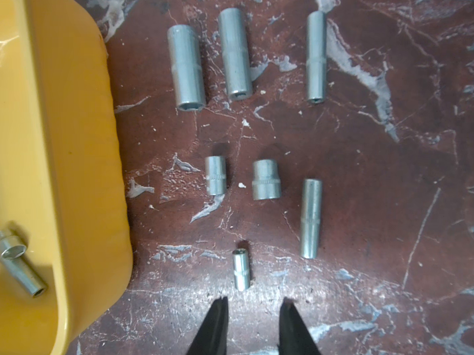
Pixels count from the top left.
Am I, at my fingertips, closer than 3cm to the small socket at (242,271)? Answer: no
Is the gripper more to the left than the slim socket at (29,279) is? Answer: no
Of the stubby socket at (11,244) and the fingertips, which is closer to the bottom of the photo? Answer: the fingertips
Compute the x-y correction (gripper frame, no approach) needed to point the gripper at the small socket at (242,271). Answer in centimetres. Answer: left 1cm; down 3cm
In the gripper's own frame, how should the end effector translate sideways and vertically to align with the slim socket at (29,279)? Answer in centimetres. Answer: left 20cm; down 7cm
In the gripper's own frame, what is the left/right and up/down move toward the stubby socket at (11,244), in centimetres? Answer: left 21cm; down 5cm
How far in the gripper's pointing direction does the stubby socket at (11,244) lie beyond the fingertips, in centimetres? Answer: 9cm
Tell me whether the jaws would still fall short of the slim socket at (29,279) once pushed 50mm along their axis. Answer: yes
